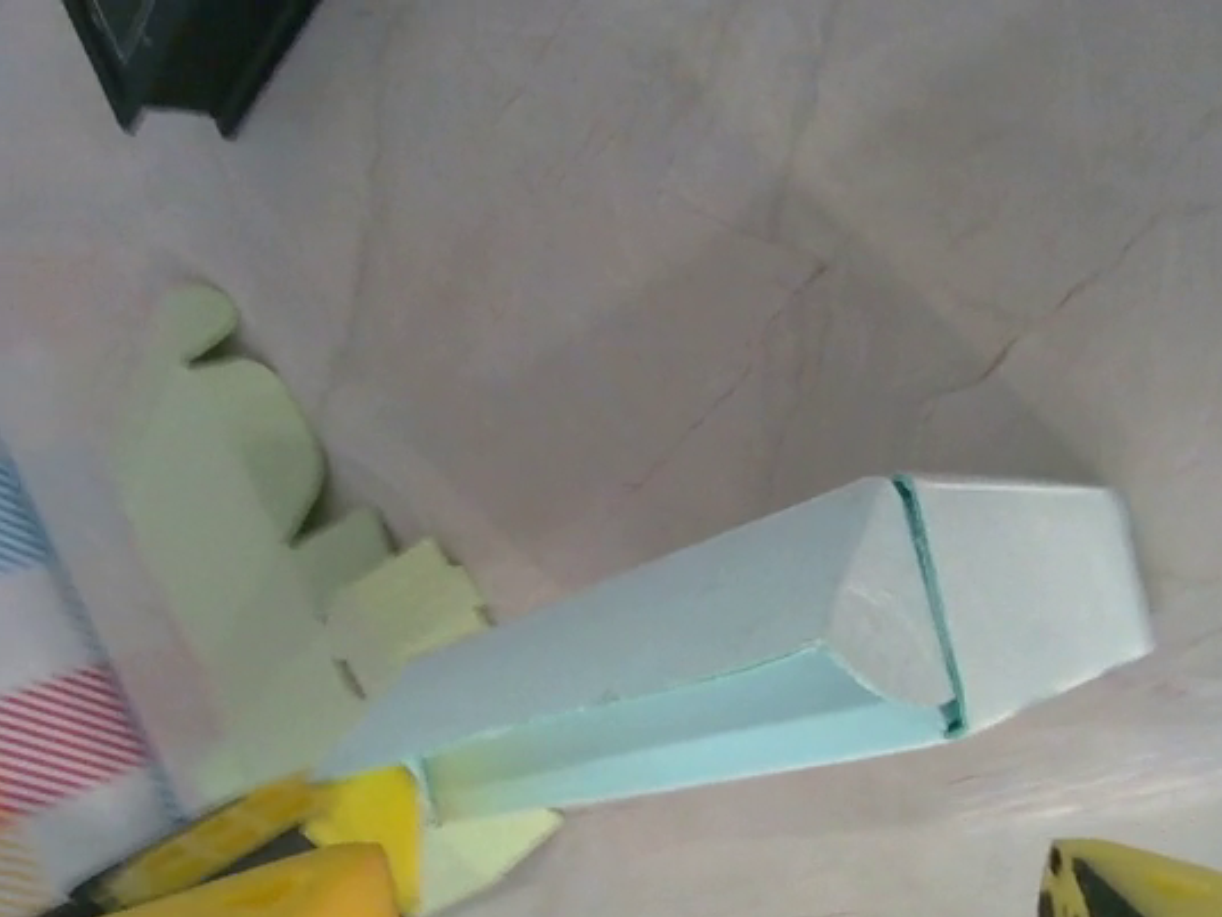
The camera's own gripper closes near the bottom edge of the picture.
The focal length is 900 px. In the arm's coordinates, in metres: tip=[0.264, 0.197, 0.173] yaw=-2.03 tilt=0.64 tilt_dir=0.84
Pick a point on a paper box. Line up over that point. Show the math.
Paper box: pixel (737, 637)
Spot straight below the gripper: (912, 704)
Gap right in the picture ≈ -0.022 m
Gap up in the picture ≈ 0.010 m
Picture right, in the arm's axes = (cos(yaw), sin(yaw)) = (cos(-2.03), sin(-2.03)) = (-0.443, -0.896)
Picture up, in the arm's axes = (-sin(yaw), cos(yaw)) = (0.896, -0.443)
Move = gap right * picture right + gap up * picture up = -0.022 * (-0.443, -0.896) + 0.010 * (0.896, -0.443) = (0.019, 0.015) m
New position = tip + move = (0.264, 0.197) + (0.019, 0.015) = (0.283, 0.212) m
Distance to move = sqrt(0.019^2 + 0.015^2) = 0.024 m
Lined up already (within 0.02 m)? 0.024 >= 0.02, so no
